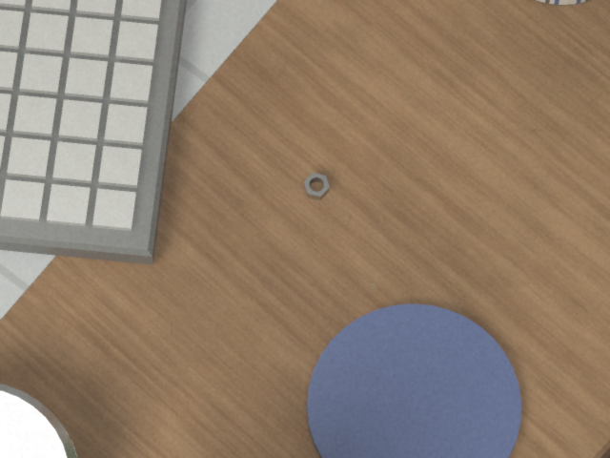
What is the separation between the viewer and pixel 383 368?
111.6cm

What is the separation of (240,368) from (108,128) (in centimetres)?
11.5

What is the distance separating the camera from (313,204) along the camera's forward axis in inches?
45.09

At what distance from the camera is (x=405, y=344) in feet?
3.674

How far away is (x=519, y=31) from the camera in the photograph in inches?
46.22

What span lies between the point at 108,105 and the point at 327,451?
0.173 m

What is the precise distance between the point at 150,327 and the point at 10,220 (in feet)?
0.236

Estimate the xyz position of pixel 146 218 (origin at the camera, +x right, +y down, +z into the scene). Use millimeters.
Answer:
(-65, -4, 1127)

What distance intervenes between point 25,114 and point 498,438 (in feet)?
0.779

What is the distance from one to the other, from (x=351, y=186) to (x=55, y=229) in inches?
4.93

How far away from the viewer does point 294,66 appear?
1.167 metres

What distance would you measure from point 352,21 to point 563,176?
0.114 m

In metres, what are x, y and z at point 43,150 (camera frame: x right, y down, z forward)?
(-0.108, -0.033, 1.134)

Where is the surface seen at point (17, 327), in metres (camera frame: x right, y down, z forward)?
(-0.118, 0.041, 1.125)

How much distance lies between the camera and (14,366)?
1119 mm

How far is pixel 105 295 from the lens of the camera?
44.51 inches

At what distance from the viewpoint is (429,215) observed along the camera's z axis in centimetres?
114.4

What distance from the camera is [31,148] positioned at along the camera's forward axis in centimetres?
113.4
